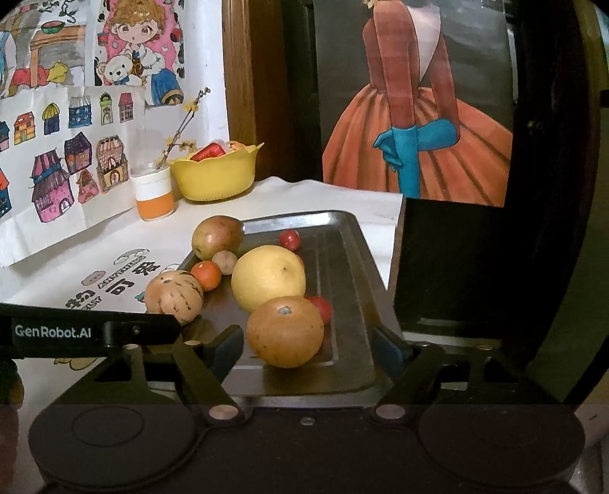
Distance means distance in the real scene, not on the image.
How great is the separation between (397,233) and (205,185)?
0.37m

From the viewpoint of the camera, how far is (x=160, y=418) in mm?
48

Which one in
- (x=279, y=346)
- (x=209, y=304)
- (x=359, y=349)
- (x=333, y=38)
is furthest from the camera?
(x=333, y=38)

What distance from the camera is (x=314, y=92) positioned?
2.450 ft

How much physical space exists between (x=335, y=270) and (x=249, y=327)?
132mm

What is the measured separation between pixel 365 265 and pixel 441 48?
767 millimetres

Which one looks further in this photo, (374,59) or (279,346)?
(374,59)

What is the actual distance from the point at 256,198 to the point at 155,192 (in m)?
0.20

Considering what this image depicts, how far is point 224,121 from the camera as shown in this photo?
65.6 cm

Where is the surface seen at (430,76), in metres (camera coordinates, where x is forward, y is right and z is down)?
(0.626, 0.352, -0.529)

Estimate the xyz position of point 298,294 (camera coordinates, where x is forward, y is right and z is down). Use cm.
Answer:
(19.5, -0.5, 2.3)

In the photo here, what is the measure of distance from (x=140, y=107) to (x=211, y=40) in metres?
0.29

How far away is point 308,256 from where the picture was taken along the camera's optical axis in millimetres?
312

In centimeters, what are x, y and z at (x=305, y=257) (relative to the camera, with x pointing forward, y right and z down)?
(31.0, -0.1, -0.5)

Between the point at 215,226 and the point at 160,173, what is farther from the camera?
the point at 160,173

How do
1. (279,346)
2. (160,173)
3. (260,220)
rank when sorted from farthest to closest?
1. (160,173)
2. (260,220)
3. (279,346)

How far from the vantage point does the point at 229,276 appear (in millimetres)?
289

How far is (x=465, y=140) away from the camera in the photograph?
68.5 centimetres

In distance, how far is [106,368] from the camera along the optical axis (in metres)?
0.07

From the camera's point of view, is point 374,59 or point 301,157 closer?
point 374,59

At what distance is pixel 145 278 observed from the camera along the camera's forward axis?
30.0cm

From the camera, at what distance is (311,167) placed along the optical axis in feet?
2.86

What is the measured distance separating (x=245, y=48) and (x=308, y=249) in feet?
1.89
